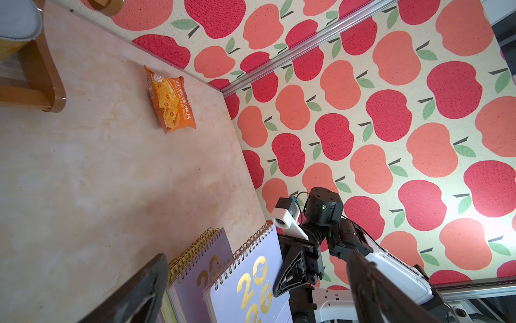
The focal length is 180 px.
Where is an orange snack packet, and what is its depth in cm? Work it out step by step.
Position in the image: (172, 109)
Opposite edges: (152, 101), (185, 92)
Apparent size = √((185 - 152)² + (101 - 92)²) = 34 px
Actual size ≈ 8.1 cm
Depth = focal length × actual size / apparent size = 180 × 8.1 / 34 = 42.9 cm
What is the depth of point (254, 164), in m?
0.873
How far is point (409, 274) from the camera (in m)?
0.404
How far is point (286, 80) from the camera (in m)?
0.799
